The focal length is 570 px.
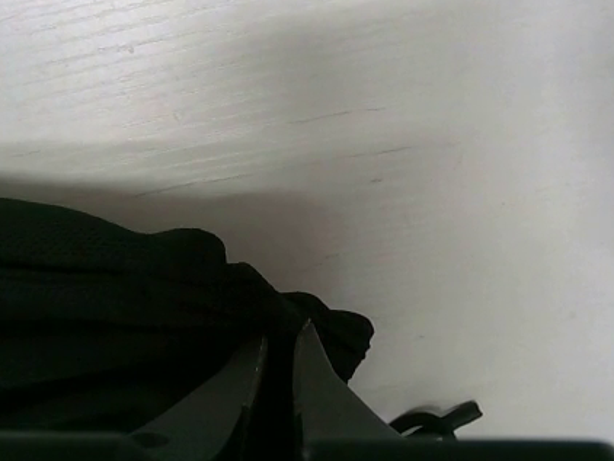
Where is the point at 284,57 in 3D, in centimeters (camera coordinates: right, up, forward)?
(-0.7, 5.0, 17.0)

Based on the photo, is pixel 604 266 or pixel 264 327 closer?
pixel 264 327

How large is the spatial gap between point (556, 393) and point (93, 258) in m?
0.184

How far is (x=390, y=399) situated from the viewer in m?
0.223

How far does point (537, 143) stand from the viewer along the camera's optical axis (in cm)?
18.5

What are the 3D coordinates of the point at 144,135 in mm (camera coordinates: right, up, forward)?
(-50, 29, 177)

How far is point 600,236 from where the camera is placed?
19.9 cm

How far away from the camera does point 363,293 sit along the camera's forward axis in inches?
7.98

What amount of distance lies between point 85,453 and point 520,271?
0.192m

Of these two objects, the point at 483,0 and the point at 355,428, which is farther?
the point at 483,0

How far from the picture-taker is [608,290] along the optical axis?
0.208m

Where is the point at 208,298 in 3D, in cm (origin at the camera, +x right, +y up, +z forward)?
(-2.7, -1.9, 15.7)

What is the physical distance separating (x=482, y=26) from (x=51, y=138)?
0.133m

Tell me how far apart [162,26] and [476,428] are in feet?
0.626

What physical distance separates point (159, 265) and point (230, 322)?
2.5 cm

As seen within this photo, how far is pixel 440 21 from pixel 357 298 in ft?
0.309

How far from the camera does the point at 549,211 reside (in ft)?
0.637

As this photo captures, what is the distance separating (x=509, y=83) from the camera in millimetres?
177

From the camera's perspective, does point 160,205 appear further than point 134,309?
Yes

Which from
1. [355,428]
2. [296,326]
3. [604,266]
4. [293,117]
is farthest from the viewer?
[604,266]

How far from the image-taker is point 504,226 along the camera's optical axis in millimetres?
195

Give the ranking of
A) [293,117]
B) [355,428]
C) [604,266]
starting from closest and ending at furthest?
1. [355,428]
2. [293,117]
3. [604,266]

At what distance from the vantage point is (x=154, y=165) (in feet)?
0.592
